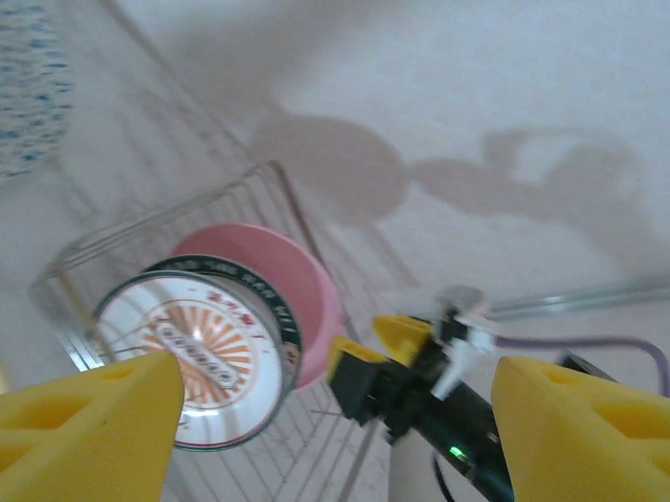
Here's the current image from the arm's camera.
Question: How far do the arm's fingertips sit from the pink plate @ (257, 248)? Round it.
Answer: 31 centimeters

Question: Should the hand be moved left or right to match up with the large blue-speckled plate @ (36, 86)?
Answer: left

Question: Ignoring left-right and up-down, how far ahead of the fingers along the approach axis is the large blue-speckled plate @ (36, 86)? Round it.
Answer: 33 centimeters

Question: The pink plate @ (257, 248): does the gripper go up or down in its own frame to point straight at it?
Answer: down

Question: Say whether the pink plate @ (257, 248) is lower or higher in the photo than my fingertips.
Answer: higher

